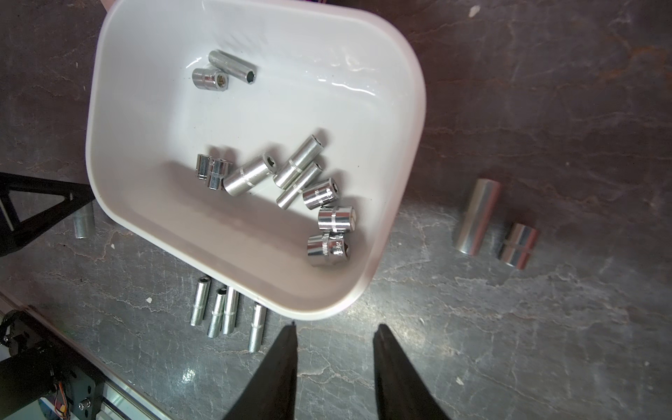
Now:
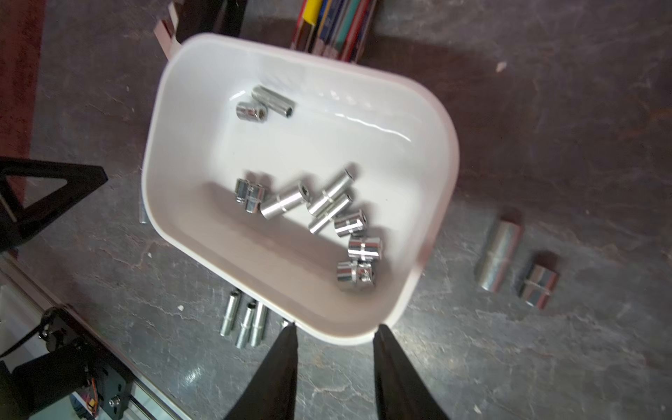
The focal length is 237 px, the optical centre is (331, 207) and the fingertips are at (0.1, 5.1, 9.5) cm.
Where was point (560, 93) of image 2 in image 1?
[537, 36]
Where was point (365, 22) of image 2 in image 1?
out of view
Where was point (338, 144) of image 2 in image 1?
[305, 109]
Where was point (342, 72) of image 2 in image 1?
[298, 12]
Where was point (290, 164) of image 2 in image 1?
[257, 136]
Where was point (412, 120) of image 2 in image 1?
[379, 70]
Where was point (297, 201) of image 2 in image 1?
[263, 173]
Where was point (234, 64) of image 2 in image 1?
[186, 23]
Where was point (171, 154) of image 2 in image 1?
[122, 130]
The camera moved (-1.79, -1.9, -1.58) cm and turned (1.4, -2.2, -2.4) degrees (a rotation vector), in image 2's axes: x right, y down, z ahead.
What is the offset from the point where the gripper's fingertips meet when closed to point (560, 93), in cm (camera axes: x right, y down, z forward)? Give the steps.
Match in image 1: (537, 36)
Lens distortion: small
With the camera's turn undone = (537, 36) rotated by (-1.4, 2.2, 2.4) degrees = (557, 48)
Parallax in y = 48 − 93 = -45 px
Pixels from centre = 48 − 207 = -159 px
Depth = (focal length × move down − pixels from centre × move ahead) ÷ parallax = (237 × (-1.9) − (-159) × (-1.58)) ÷ (-45) = (-450.3 − 251.22) ÷ (-45) = -701.52 ÷ (-45) = 15.6 cm
Right of the camera ≈ 15.2 cm
Down from the camera ≈ -7.0 cm
Offset = (right, down, depth) − fingertips = (15.2, -7.0, 15.6) − (0.1, 5.1, 9.5) = (15.1, -12.1, 6.1) cm
Is that point where the fingertips would close? no
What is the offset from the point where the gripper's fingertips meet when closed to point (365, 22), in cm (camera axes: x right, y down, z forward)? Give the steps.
Match in image 1: out of view, so can't triangulate
Estimated depth ≈ 18.6 cm
Right of the camera ≈ 2.7 cm
Down from the camera ≈ -13.6 cm
Offset = (right, down, depth) − fingertips = (2.7, -13.6, 18.6) − (0.1, 5.1, 9.5) = (2.6, -18.7, 9.1) cm
Is that point where the fingertips would close? no
